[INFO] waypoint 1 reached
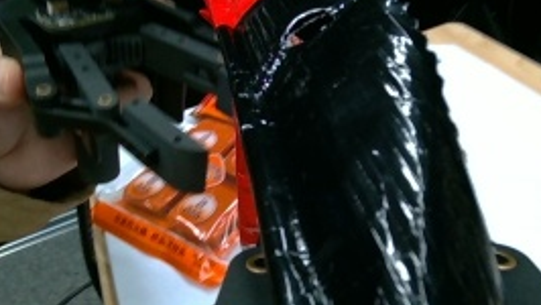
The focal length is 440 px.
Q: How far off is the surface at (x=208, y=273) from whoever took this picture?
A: Roughly 381 mm from the viewpoint.
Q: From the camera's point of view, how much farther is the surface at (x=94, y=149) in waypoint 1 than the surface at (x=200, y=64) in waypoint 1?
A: The gap is 48 mm.
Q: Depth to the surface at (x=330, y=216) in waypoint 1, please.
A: Estimated at 64 mm.
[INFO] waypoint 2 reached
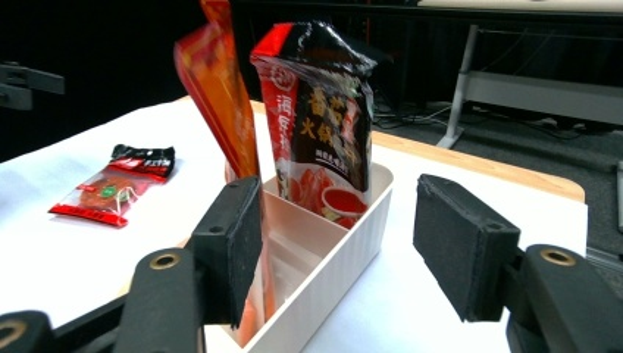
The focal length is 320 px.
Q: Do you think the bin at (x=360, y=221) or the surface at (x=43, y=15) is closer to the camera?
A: The bin at (x=360, y=221), by the look of it.
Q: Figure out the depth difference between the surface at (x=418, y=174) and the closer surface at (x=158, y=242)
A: Depth difference is 79 mm.
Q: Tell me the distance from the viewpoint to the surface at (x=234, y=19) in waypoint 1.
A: Depth: 106 mm.
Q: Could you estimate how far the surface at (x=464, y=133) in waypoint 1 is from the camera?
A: I'd estimate 471 mm.
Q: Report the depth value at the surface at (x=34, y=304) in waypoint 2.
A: 304 mm or so.
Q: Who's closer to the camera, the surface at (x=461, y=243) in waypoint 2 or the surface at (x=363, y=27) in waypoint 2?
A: The surface at (x=461, y=243) in waypoint 2 is the nearer one.
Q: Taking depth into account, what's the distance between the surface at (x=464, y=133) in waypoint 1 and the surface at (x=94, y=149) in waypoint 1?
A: Best guess: 376 mm.
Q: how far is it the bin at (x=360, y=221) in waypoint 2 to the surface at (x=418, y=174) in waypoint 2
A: roughly 231 mm
